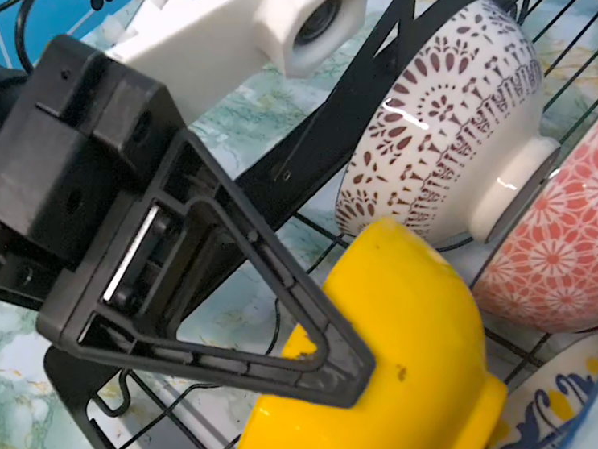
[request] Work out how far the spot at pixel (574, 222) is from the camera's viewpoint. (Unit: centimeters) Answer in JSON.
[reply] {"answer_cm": 21.5}
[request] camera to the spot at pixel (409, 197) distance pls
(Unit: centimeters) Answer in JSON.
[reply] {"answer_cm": 25.6}
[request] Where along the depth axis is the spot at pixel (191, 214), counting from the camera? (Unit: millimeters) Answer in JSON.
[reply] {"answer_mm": 151}
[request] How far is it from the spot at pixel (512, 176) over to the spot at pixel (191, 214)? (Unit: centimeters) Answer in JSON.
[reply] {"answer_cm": 16.2}
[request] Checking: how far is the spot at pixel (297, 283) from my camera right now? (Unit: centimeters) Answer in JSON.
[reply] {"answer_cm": 15.5}
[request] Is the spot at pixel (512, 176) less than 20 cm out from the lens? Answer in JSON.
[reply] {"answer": false}
